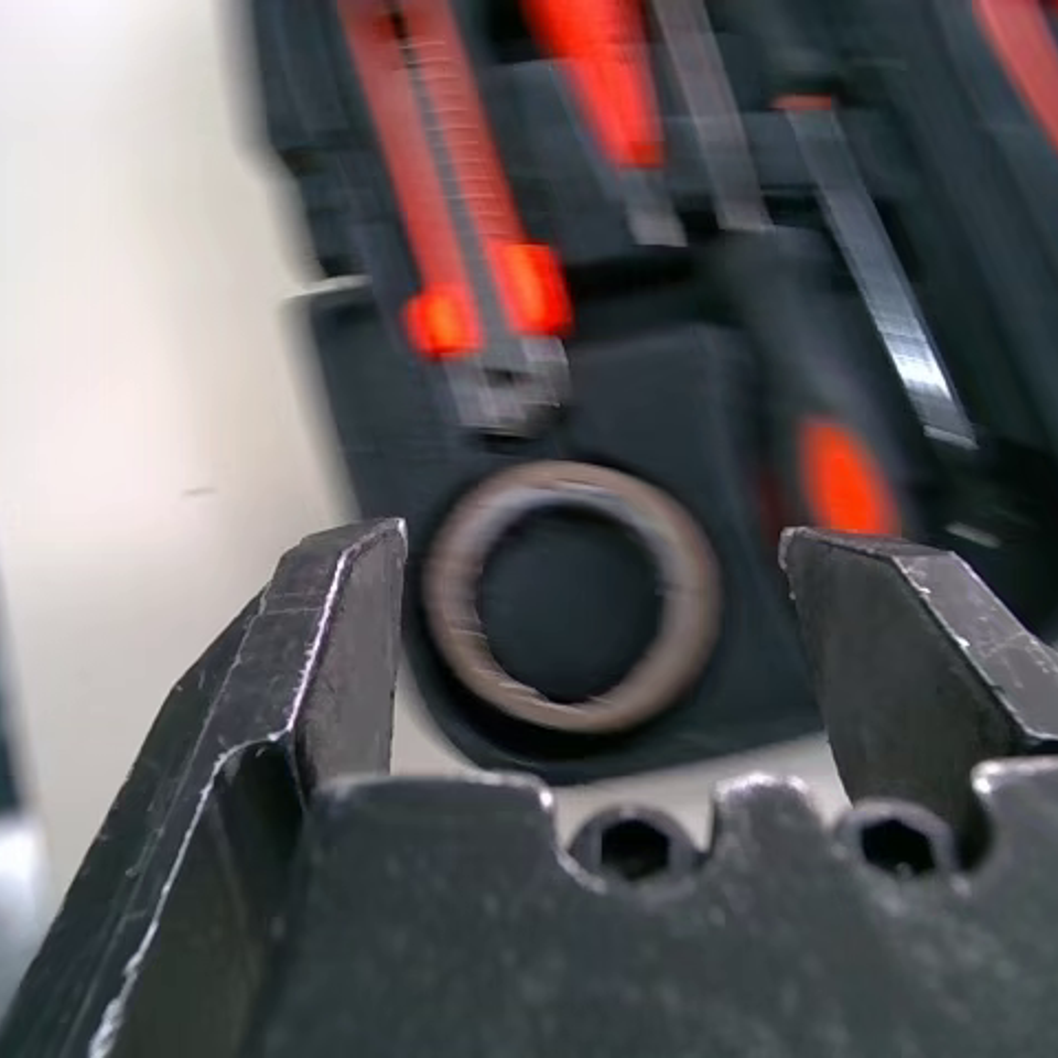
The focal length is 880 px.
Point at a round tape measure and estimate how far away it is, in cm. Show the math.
Location: (569, 591)
Edge pixels: (432, 549), (712, 643)
Apparent size = √((712 - 432)² + (643 - 549)²) = 295 px
True size ≈ 5.5 cm
Distance = focal length · true size / apparent size = 880 · 5.5 / 295 = 16.4 cm
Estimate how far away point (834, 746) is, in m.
0.098
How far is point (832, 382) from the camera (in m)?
0.176
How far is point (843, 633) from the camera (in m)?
0.093
